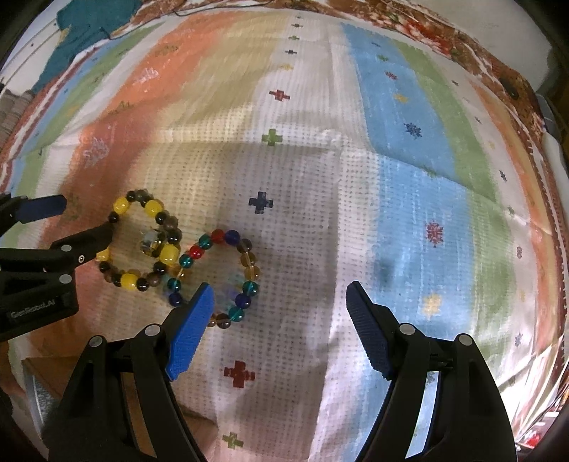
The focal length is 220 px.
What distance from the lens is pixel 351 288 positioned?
0.352ft

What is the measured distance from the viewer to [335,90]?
0.189 m

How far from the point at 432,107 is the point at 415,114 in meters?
0.057

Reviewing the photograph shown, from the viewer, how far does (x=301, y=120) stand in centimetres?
16.8

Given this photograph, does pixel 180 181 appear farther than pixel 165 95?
No

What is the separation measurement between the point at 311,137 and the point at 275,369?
170 mm

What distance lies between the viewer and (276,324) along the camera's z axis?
12.5cm

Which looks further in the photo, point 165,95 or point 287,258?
point 165,95

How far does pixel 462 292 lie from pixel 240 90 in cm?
27.9

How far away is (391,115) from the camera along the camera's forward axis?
0.186 meters

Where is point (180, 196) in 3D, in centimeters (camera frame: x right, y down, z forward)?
(-7.5, -2.6, 14.6)

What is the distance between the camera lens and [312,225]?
144mm

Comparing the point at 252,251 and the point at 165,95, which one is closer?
the point at 252,251

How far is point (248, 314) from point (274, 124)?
145 millimetres

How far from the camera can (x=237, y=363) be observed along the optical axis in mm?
117

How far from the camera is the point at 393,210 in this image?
15.0 centimetres

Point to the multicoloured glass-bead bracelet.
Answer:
[248, 263]

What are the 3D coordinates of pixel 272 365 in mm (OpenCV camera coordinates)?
(-7, 82, 117)
